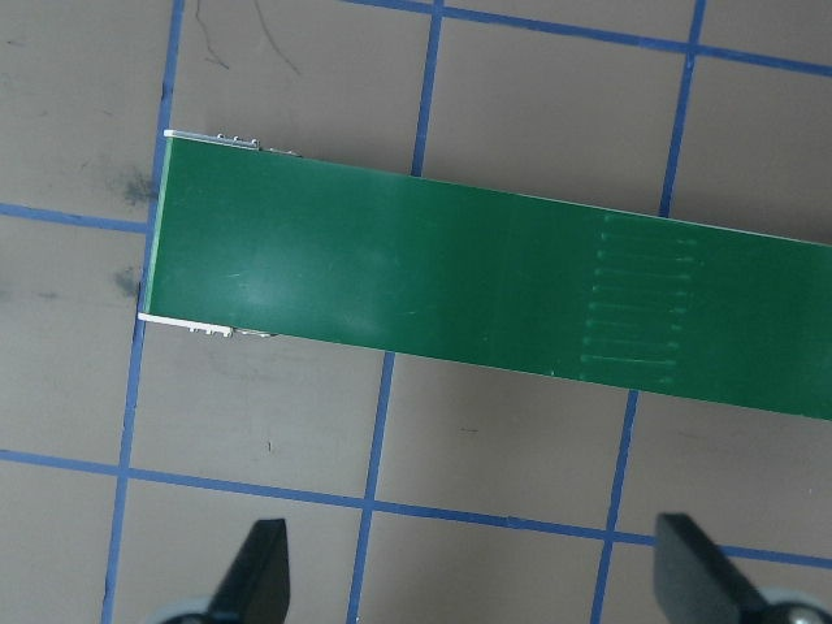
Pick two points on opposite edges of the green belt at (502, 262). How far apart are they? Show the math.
Real size ≈ 14.6 cm
Endpoints: (486, 364), (513, 194)
Apparent size = √((513 − 486)² + (364 − 194)²) = 172 px
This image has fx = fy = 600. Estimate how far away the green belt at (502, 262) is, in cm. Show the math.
Distance = focal length × real size ÷ apparent size = 600 × 14.6 ÷ 172 = 50.9 cm
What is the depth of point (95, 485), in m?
0.589
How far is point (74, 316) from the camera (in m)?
0.580
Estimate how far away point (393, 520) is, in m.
0.596
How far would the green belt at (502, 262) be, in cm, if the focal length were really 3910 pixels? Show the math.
Distance = focal length × real size ÷ apparent size = 3910 × 14.6 ÷ 172 = 331.9 cm
